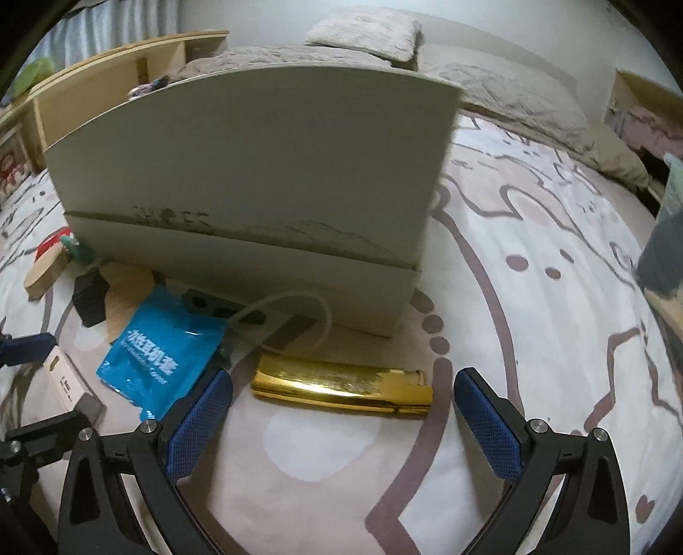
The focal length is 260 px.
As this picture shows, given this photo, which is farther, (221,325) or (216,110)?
(221,325)

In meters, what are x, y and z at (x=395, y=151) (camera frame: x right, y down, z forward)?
(0.015, -0.040, 0.066)

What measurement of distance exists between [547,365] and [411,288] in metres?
0.103

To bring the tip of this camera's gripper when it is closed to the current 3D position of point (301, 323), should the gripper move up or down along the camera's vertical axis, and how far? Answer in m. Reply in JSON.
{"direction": "up", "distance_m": 0.021}

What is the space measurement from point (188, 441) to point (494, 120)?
91.6cm

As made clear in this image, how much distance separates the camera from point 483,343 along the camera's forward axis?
0.129 meters

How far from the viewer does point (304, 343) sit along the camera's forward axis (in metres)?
0.128

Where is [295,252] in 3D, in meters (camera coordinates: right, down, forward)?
(-0.020, -0.016, 0.104)

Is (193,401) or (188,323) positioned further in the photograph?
(188,323)

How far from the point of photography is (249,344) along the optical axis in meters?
0.122

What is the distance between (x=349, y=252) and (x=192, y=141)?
7.6 cm

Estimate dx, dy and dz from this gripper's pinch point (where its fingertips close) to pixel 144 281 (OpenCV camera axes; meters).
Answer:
(-0.132, -0.045, 0.008)

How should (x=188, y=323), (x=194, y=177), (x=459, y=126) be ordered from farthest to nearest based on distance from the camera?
1. (x=459, y=126)
2. (x=188, y=323)
3. (x=194, y=177)

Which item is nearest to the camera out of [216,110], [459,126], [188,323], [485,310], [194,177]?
[216,110]

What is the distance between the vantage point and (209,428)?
8.1 centimetres

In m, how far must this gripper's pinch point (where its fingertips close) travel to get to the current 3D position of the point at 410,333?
0.037

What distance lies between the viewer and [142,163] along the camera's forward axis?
0.083 m

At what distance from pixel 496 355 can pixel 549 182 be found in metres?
0.411

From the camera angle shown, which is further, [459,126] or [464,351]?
[459,126]

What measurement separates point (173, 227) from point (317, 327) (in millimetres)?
92

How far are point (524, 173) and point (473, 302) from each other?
0.350 metres

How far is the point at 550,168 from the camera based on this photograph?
386mm

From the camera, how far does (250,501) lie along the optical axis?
7.4 centimetres

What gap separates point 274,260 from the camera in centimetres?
11.0

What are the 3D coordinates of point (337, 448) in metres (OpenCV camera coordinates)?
(-0.003, 0.063, 0.094)

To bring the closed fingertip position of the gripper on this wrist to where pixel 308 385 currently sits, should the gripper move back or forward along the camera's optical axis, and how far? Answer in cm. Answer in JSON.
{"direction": "back", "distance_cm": 2.4}

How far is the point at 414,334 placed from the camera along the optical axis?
135mm
